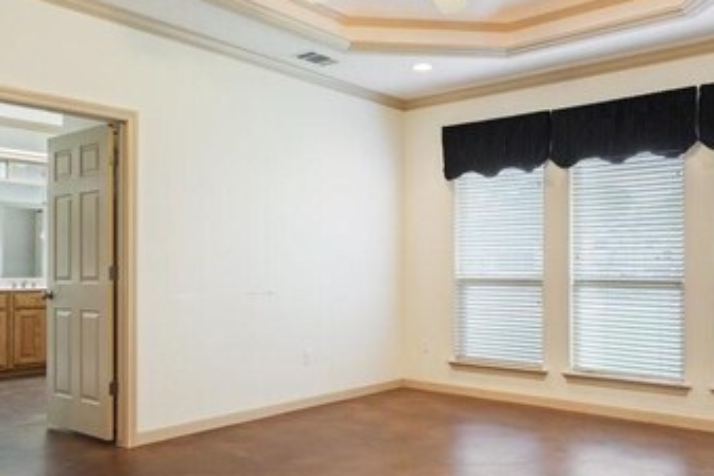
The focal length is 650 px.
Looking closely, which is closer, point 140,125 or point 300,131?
point 140,125

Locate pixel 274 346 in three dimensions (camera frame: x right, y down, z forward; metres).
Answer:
(-0.64, 0.87, 5.14)

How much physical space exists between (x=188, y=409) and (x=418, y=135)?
10.9ft

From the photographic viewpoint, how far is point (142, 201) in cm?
438

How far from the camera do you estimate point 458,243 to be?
5.95 meters

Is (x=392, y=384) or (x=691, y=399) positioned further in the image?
(x=392, y=384)

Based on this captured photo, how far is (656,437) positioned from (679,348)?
2.34 ft

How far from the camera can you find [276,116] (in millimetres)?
5265

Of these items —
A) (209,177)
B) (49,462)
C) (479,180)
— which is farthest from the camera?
(479,180)

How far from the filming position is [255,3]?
4.23m

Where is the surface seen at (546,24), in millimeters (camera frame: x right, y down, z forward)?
(1391, -1553, 4709)

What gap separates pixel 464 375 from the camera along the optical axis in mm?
5814

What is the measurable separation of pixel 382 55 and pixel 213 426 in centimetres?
302

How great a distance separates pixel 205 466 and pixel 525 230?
321 centimetres

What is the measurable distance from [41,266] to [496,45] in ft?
22.0

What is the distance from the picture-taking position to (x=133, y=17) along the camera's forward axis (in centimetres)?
432

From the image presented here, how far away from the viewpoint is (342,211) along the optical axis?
5.77 meters

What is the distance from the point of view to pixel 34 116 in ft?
21.6

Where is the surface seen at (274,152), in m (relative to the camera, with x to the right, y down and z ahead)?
(-0.64, -0.67, 5.23)

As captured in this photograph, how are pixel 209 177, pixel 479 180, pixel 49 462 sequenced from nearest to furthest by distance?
pixel 49 462, pixel 209 177, pixel 479 180

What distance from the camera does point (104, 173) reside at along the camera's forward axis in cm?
442

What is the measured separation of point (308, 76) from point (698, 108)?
3.02 meters
